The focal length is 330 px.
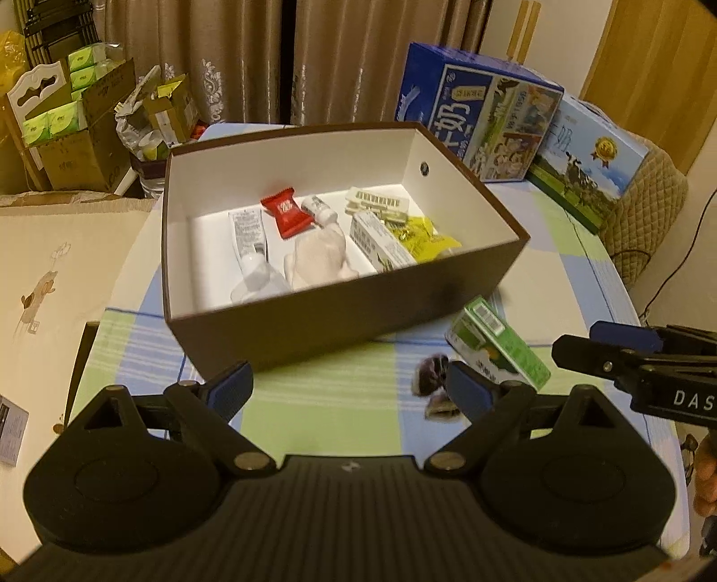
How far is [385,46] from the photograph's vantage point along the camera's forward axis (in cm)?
117.2

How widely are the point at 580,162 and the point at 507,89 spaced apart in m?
0.227

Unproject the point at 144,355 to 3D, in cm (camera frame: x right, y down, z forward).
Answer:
(-21.8, 7.5, 30.1)

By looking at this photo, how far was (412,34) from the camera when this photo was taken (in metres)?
1.107

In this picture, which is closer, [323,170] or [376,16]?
[323,170]

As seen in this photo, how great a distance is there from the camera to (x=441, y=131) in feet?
1.464

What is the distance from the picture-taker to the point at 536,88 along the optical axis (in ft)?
1.365

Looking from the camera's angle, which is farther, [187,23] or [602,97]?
[187,23]

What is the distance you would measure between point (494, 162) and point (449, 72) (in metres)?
0.220

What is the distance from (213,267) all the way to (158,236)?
109 mm

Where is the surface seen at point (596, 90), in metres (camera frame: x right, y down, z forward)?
(0.534, -0.421, 0.483)

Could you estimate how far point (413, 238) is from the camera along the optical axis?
423 millimetres

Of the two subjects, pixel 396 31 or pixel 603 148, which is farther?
pixel 396 31

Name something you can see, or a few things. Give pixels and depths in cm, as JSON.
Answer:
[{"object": "dark wrapped candy", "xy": [433, 385], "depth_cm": 30.4}, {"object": "checked counter", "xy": [314, 403], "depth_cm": 30.2}, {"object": "green carton", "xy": [498, 354], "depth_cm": 30.3}, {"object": "open brown box", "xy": [314, 323], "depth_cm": 27.3}]

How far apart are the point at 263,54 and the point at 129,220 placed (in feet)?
3.088

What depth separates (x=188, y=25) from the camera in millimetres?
1056

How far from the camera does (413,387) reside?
0.314 metres

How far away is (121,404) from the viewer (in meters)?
0.071
